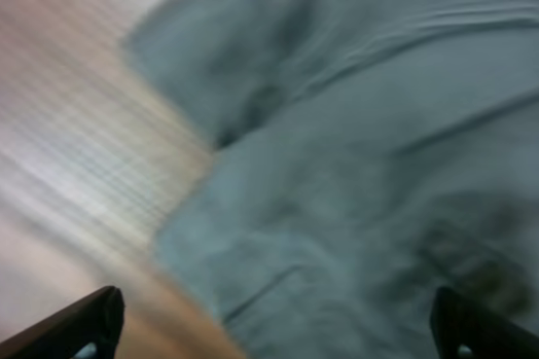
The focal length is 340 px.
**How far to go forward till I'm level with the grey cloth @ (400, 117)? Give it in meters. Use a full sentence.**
The approach depth from the fingertips to the grey cloth @ (400, 117) is about 0.083 meters.

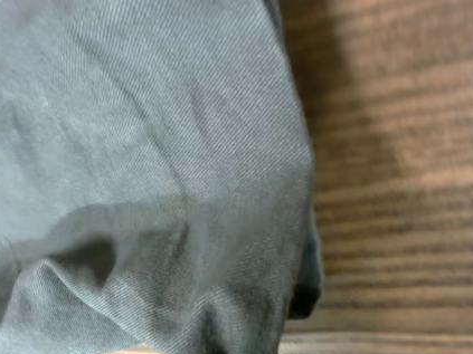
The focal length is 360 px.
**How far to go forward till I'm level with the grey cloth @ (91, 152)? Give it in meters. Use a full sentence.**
The approach depth from the fingertips to the grey cloth @ (91, 152) is about 0.036 meters.

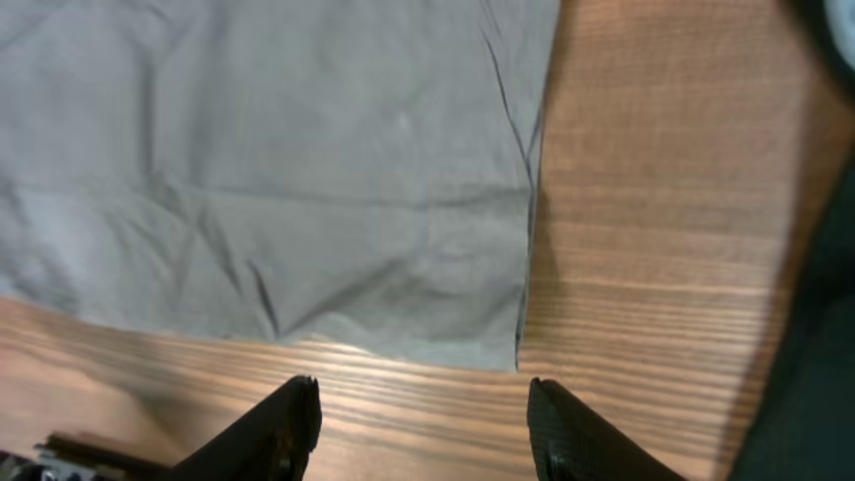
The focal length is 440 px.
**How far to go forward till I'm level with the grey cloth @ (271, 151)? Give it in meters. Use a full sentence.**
The approach depth from the fingertips to the grey cloth @ (271, 151) is about 0.196 meters.

